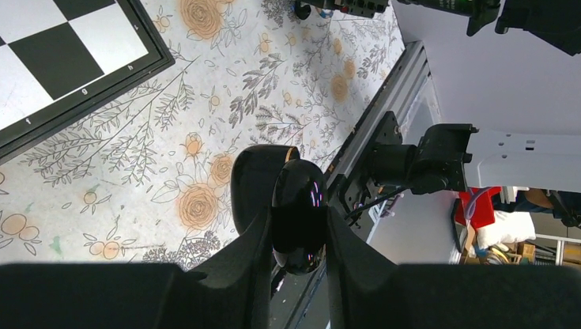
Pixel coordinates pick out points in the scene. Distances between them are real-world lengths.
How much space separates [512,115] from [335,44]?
1.542ft

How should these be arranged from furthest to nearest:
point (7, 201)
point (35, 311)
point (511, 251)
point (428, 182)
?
point (511, 251)
point (428, 182)
point (7, 201)
point (35, 311)

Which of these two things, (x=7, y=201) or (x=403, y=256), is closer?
(x=7, y=201)

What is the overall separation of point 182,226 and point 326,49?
0.288 meters

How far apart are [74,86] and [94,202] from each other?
0.081 meters

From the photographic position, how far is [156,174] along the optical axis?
27.9 cm

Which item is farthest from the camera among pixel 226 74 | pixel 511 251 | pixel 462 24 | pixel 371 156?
pixel 511 251

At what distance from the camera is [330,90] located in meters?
0.452

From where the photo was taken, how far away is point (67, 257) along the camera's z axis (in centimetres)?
23.5

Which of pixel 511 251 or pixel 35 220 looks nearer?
pixel 35 220

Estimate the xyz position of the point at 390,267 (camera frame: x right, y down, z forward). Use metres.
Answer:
(0.024, 0.025, 0.080)

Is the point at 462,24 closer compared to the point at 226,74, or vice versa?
the point at 226,74

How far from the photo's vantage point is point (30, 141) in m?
0.201

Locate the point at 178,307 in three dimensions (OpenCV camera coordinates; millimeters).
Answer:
(-13, 17, 40)

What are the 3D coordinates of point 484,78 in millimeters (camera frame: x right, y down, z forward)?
(393, -174, 667)

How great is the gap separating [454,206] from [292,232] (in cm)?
84.1

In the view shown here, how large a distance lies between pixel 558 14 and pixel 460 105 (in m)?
0.544

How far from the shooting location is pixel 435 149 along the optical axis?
1.408 ft

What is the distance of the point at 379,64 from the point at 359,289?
538 millimetres

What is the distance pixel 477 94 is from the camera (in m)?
0.697

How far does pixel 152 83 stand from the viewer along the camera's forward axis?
0.903 ft

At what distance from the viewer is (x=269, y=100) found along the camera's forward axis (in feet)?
1.215

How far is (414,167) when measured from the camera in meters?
0.445
